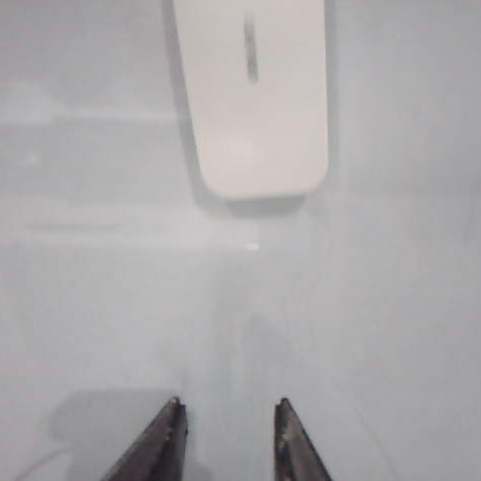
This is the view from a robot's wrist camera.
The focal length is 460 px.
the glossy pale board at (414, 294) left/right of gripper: right
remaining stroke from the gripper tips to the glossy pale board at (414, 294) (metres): 0.138
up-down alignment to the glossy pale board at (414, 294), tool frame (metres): down 0.076
